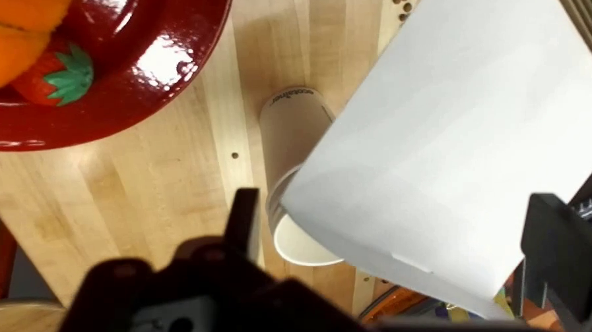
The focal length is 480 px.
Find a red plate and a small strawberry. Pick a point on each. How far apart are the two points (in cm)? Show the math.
Red plate: pixel (147, 14), depth: about 29.3 cm
Small strawberry: pixel (53, 83), depth: about 27.3 cm
Offset in the image plane: about 6.5 cm
Depth offset = 29.3 - 27.3 = 2.0 cm
Straight-line distance = sqrt(offset in the image plane^2 + depth offset^2) = sqrt(6.5^2 + 2.0^2) = 6.8 cm
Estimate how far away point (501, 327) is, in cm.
9.5
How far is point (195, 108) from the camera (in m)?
0.360
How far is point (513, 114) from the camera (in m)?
0.188
